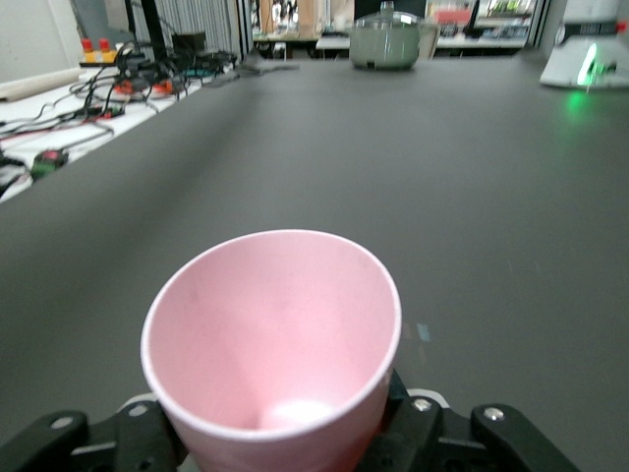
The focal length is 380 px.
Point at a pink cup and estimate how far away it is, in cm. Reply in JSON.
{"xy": [271, 334], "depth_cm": 15.5}
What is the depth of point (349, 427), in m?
0.09
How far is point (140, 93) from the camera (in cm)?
100.5
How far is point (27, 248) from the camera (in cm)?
33.9
